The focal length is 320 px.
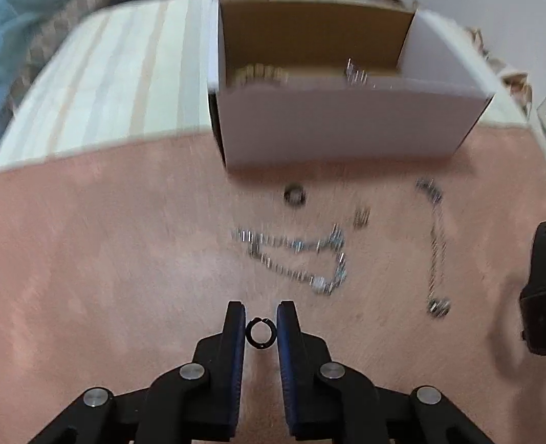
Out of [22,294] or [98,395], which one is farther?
[22,294]

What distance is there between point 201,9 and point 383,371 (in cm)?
41.3

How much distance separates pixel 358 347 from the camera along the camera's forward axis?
0.520 ft

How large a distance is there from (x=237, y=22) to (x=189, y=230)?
0.556 ft

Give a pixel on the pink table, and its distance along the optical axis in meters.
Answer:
[103,291], 0.166 meters

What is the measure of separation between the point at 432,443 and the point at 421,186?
0.191 meters

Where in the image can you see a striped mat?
(113, 81)

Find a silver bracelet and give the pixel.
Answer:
(298,260)

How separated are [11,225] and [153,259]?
13.3 centimetres

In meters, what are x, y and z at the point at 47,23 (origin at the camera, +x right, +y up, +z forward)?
(-0.360, 0.328, 0.334)

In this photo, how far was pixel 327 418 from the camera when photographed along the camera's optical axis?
0.063 m

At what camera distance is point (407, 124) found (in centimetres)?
18.2

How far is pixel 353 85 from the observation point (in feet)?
0.492

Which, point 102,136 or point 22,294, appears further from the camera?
point 102,136

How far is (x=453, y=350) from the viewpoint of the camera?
0.157 metres

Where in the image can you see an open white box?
(349, 127)

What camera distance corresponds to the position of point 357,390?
0.218 ft

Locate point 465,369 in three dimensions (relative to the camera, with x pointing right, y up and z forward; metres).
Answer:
(0.120, -0.089, 0.151)

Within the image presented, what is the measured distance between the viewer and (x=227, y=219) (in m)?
0.191

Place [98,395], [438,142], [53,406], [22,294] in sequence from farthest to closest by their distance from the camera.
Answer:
[438,142] → [22,294] → [53,406] → [98,395]

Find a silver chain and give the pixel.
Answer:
(437, 247)

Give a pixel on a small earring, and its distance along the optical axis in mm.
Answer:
(362, 216), 195 mm

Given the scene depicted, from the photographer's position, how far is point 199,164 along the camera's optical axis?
209mm
